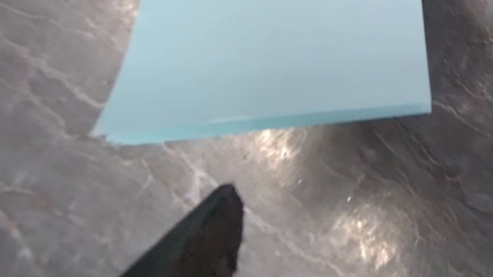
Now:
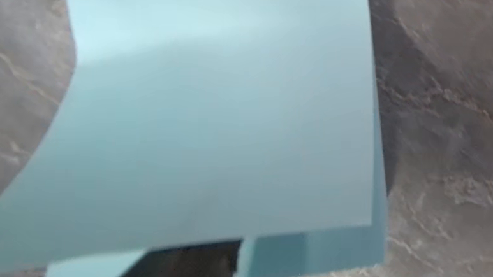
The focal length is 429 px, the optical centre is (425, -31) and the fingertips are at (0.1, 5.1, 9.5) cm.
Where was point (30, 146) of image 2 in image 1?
[107, 22]
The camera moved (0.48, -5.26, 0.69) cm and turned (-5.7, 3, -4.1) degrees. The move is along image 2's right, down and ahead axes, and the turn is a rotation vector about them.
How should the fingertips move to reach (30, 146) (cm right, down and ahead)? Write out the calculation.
Match in image 1: (107, 22)
Lens distortion: small
Without the rotation = (107, 22) rotated by (5.7, -3, 4.1) degrees = (71, -44)
Shift in y = -44 - 146 = -190 px
Pixels from centre = -44 - (-31) = -13 px
Depth = (focal length * move down - pixels from centre * move ahead) / shift = (429 * (-5.26) - (-13) * 0.69) / (-190) = (-2256.54 - (-8.97)) / (-190) = -2247.57 / (-190) = 11.8 cm
Right of the camera: about -10.9 cm
Down from the camera: about 4.6 cm
From the fingertips = (right, down, depth) - fingertips = (-10.9, 4.6, 11.8) - (0.1, 5.1, 9.5) = (-11.0, -0.5, 2.3) cm
Between the fingers? no
